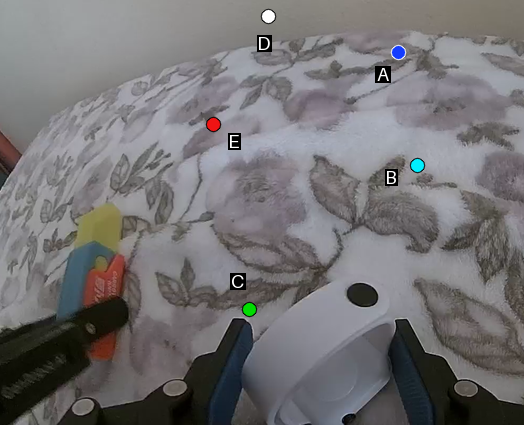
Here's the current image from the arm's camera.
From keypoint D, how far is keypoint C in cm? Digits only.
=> 30
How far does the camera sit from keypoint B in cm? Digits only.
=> 15
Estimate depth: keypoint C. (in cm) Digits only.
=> 15
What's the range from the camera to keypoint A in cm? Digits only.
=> 21
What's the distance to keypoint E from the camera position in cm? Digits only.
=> 25
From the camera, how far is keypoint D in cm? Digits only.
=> 30
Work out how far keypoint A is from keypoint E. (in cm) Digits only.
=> 15
